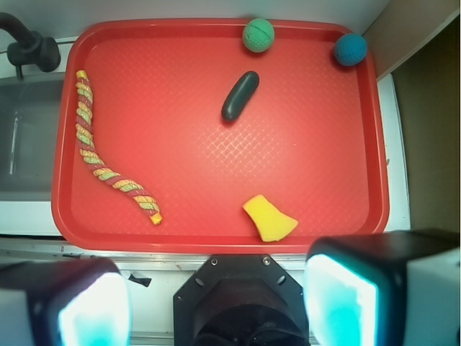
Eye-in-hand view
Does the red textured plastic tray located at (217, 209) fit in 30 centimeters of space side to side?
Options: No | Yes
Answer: No
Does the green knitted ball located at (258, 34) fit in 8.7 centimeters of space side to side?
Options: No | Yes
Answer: Yes
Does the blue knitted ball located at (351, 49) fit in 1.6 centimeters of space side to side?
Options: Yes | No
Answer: No
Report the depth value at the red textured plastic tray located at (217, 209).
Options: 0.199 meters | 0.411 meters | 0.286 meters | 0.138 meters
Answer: 0.286 meters
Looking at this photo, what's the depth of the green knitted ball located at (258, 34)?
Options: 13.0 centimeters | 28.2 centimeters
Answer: 28.2 centimeters
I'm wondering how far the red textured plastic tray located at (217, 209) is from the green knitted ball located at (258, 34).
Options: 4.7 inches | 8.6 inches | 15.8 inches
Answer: 8.6 inches
